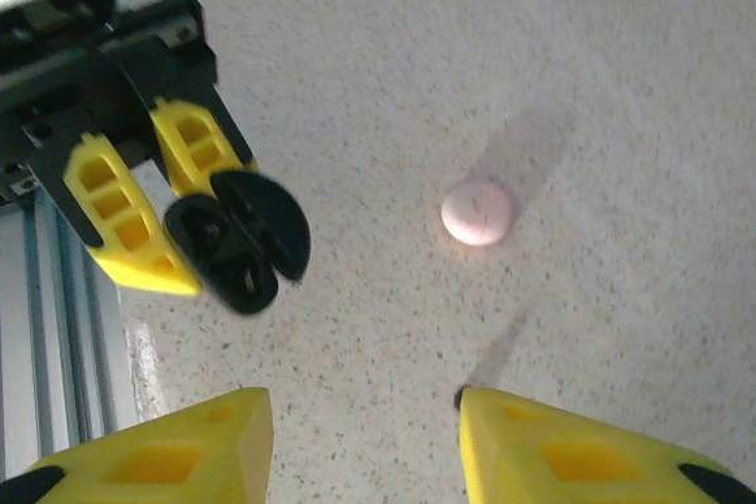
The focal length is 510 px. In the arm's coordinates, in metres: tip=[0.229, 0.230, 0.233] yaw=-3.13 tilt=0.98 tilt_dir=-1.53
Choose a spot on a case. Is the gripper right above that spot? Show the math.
Case: pixel (239, 247)
Where the gripper would land: (383, 479)
Error right in the picture ~ -0.044 m
Error up in the picture ~ 0.064 m
Picture right, in the arm's axes = (cos(yaw), sin(yaw)) = (cos(-3.13), sin(-3.13)) = (-1.000, -0.012)
Picture up, in the arm's axes = (-sin(yaw), cos(yaw)) = (0.012, -1.000)
Move = error right * picture right + error up * picture up = -0.044 * (-1.000, -0.012) + 0.064 * (0.012, -1.000) = (0.045, -0.063) m
Goal = tip + move = (0.229, 0.230) + (0.045, -0.063) = (0.274, 0.167) m
Distance to move = sqrt(0.045**2 + (-0.063)**2) = 0.077 m
Lined up (within 0.02 m)? 0.077 >= 0.02, so no
